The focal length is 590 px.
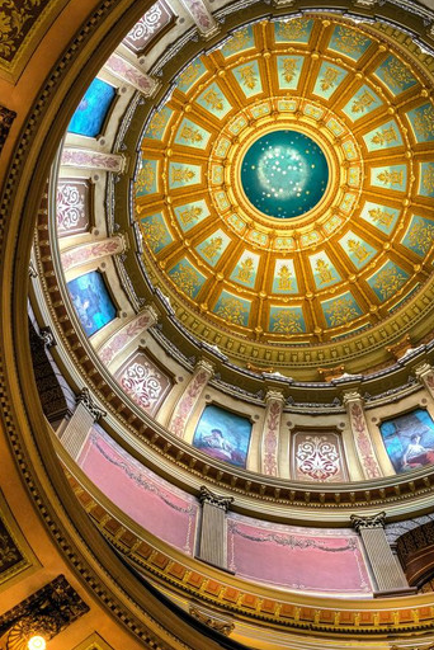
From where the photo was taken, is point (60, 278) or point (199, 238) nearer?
point (60, 278)

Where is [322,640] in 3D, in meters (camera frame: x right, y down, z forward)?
(1.98, 5.88, 11.20)

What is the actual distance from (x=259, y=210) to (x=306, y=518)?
49.6 feet

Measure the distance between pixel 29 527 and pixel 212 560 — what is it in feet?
18.7

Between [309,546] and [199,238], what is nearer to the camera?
[309,546]

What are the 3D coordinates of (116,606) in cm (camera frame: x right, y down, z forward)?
(-138, 383, 823)

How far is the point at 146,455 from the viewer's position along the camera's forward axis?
599 inches

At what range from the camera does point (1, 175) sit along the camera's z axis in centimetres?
828

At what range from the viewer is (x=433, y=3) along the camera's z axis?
15.5 meters

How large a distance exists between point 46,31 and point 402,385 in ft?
52.2

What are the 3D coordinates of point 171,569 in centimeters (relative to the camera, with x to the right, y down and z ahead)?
(-89, 485, 1194)

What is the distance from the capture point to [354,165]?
25.5 metres

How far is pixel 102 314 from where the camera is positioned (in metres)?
18.0

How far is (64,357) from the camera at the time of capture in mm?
14633

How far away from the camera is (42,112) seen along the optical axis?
325 inches

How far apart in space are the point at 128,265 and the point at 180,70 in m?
6.26

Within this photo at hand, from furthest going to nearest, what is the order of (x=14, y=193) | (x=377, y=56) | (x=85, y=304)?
(x=377, y=56) → (x=85, y=304) → (x=14, y=193)

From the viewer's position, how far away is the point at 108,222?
736 inches

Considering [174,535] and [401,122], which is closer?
[174,535]

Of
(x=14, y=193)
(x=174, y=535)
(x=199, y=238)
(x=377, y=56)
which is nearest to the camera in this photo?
(x=14, y=193)

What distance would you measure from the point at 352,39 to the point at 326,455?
1481 cm

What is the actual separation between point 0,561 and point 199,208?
19.3m

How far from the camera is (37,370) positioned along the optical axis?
14.0 m
